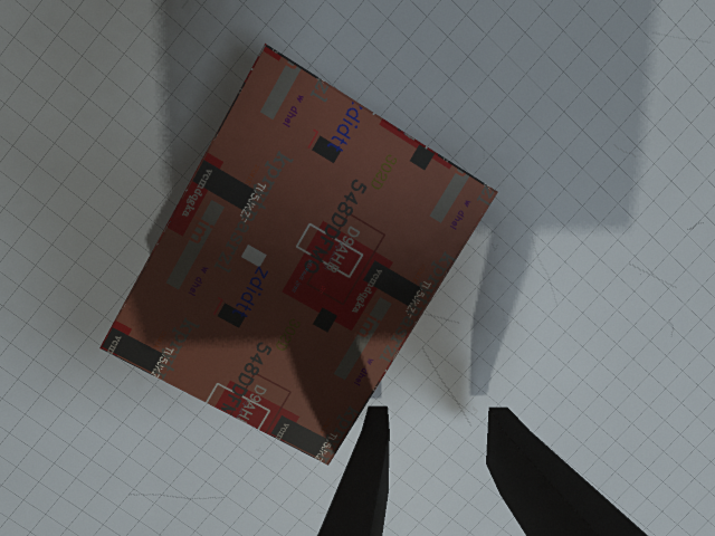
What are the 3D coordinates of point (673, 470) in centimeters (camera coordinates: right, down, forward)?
(14.4, 9.3, 18.6)

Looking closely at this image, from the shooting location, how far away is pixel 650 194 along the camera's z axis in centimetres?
16.9

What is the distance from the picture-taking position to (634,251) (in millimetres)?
172

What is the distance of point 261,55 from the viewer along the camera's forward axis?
11.8cm

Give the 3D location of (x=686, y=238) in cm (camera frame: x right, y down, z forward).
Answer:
(13.9, -1.2, 17.1)

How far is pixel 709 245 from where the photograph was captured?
172 mm

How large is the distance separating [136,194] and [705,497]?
281 mm

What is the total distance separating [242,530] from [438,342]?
119 mm

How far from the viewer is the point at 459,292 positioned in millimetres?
174

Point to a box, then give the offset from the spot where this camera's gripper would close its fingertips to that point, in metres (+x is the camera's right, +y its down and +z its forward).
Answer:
(297,259), offset (-0.047, -0.064, -0.030)

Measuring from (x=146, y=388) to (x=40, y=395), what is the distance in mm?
42

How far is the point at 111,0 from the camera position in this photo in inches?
6.27

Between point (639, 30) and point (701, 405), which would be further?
point (701, 405)

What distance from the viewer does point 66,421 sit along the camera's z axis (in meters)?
0.182

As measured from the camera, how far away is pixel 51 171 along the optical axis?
0.168 metres

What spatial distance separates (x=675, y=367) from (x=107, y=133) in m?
0.252
